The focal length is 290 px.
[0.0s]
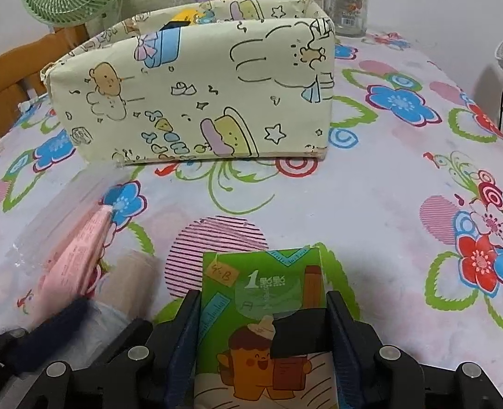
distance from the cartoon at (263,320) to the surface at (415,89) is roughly 12.3 inches
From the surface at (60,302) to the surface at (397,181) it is 8.9 inches.
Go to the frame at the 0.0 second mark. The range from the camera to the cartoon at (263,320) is 3.9 inches.
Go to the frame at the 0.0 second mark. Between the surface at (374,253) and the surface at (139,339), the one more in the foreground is the surface at (139,339).
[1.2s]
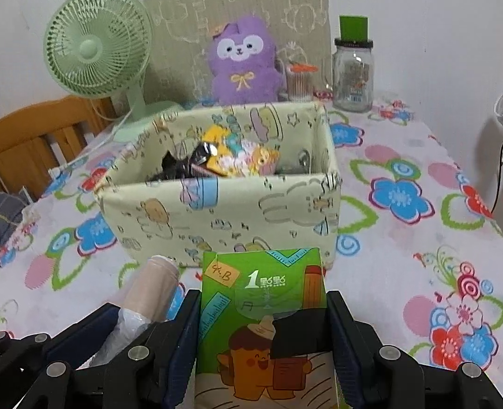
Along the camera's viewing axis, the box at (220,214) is 8.1 inches out.
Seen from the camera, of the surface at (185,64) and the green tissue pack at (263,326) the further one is the surface at (185,64).
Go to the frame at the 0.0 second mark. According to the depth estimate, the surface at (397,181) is 7.0 inches from the camera.
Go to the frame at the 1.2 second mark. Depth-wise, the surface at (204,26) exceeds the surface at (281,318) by 17.6 inches.
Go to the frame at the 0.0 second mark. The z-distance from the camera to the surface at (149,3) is 19.8 inches.
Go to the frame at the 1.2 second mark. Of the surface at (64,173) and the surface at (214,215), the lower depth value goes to the surface at (214,215).
